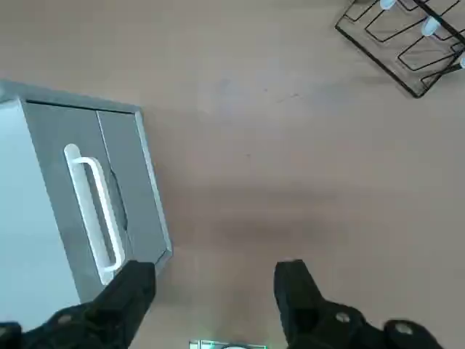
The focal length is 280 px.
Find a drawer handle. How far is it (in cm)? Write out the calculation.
Pixel: (75, 160)
Edges: (82, 156), (114, 270)
Size in the image = sqrt((114 - 82)^2 + (270 - 156)^2) = 118 px
Real size ≈ 16.5 cm
Distance = focal length * real size / size in the image = 280 * 16.5 / 118 = 39.2 cm
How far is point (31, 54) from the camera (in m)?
0.615
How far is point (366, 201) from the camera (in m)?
0.615
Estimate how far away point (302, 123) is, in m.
0.598
